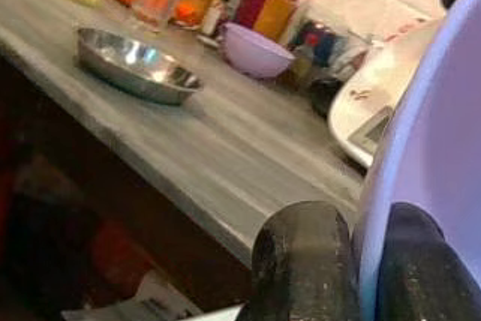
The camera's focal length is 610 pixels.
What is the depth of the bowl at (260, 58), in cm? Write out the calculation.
Physical size ≈ 11.9 cm
Edges: (224, 37), (282, 71)
Size in pixels = √((282 - 224)² + (71 - 37)²) = 67 px
Depth = focal length · physical size / size in pixels = 610 · 11.9 / 67 = 108.3 cm
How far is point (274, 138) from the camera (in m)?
0.811
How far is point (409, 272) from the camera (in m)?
0.071
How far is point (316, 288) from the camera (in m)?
0.068
